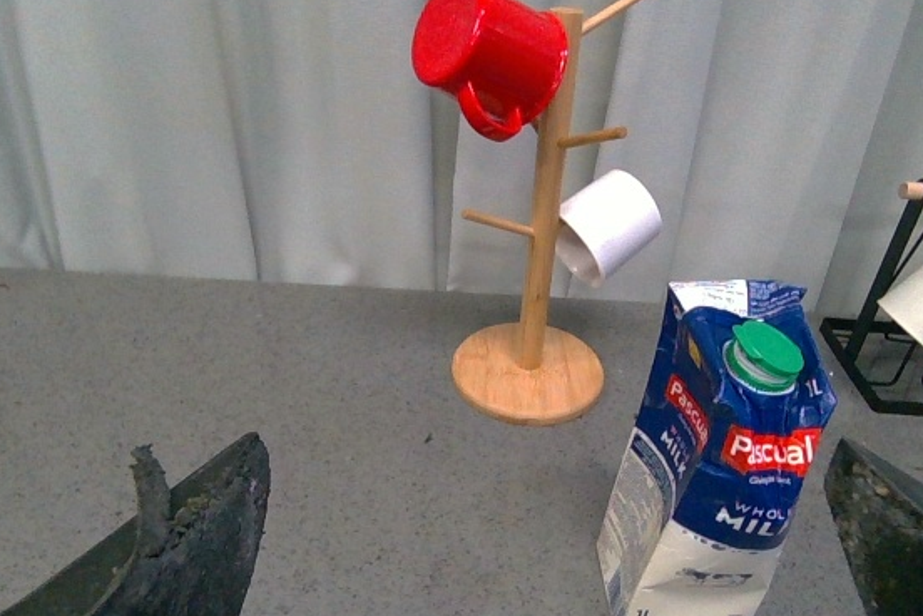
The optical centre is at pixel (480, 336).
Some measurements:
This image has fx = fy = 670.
position of the wooden mug tree wrt camera, x right, y up, z backward, units cm? (3.8, -2.9, -57.0)
Express the location of the small white cup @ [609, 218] relative to the camera as a 3D vector in cm, with the axes being x right, y up, z backward. (9.6, 8.9, -49.7)
What translation vector, in cm, points from the camera to the red mug? Axes: x right, y up, z backward. (0.8, 16.2, -37.7)
